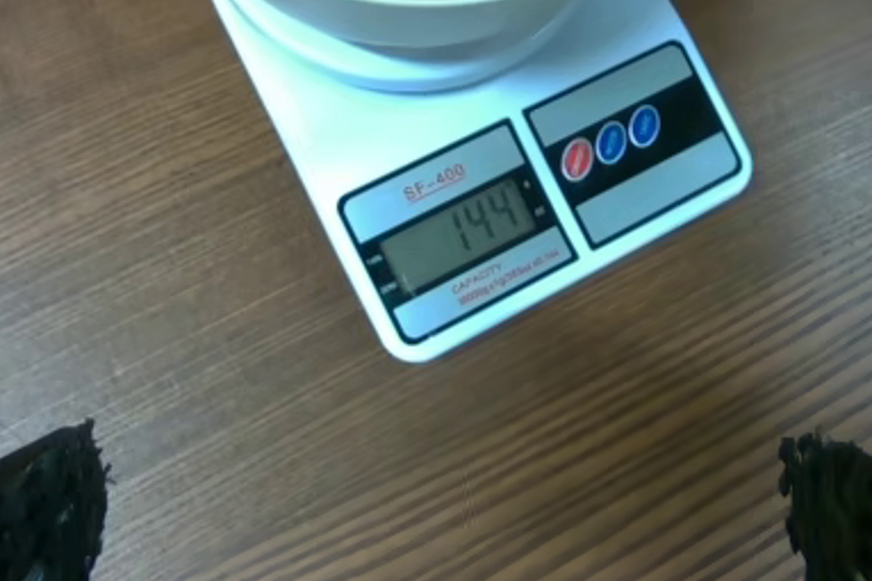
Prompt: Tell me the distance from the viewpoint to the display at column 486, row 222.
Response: around 25.5cm

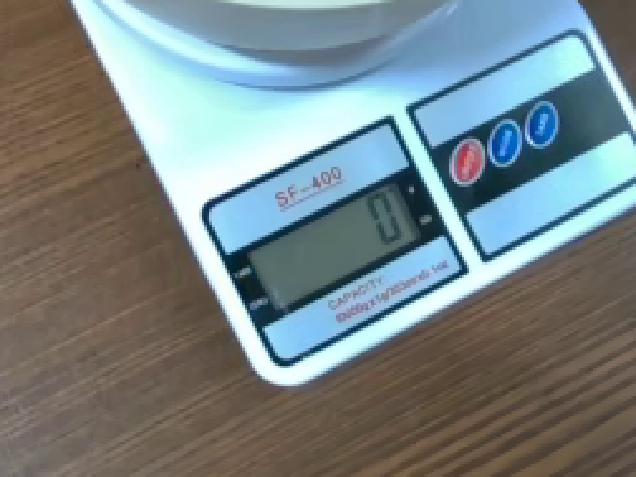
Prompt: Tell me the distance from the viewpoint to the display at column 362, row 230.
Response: around 25.5cm

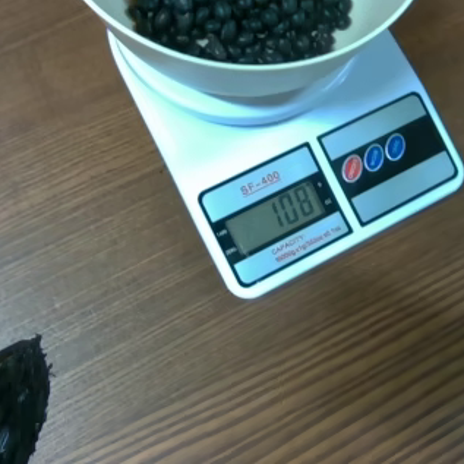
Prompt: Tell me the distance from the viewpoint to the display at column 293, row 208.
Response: around 25.5cm

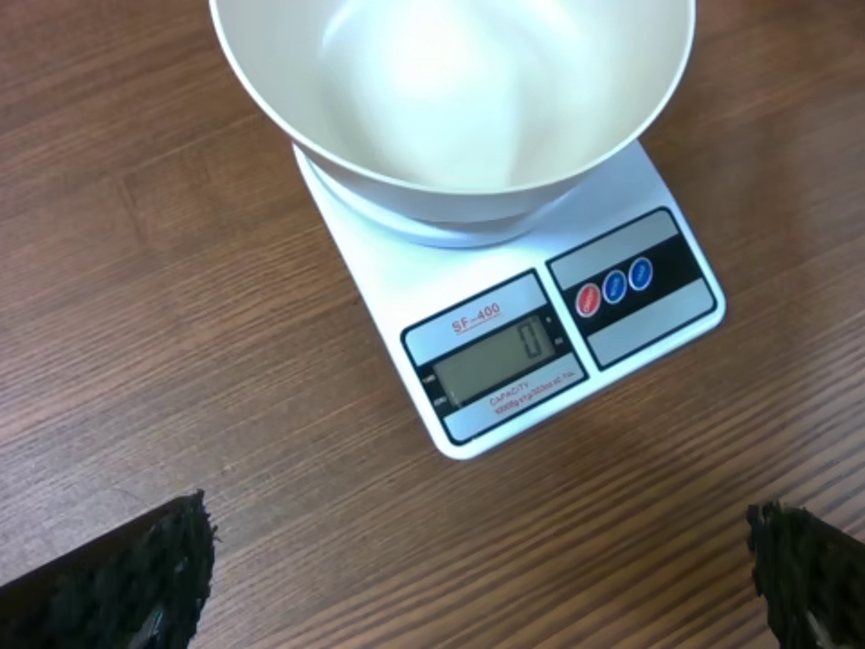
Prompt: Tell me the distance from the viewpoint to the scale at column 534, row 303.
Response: around 26.1cm

